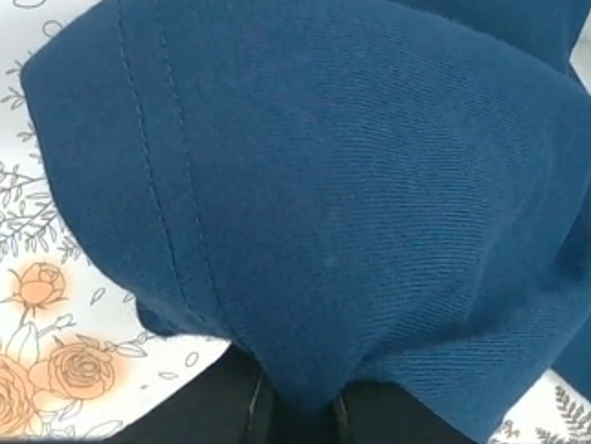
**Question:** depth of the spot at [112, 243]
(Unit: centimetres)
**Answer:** Around 11.8 centimetres.

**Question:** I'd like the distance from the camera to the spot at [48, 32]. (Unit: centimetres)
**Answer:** Roughly 24.6 centimetres from the viewpoint.

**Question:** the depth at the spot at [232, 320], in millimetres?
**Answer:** I'd say 112 millimetres.

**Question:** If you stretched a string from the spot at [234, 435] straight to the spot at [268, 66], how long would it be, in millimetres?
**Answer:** Around 58 millimetres, point to point.

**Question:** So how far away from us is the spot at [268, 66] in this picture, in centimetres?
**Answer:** About 11.3 centimetres from the camera.

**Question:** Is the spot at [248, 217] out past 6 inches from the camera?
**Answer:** no

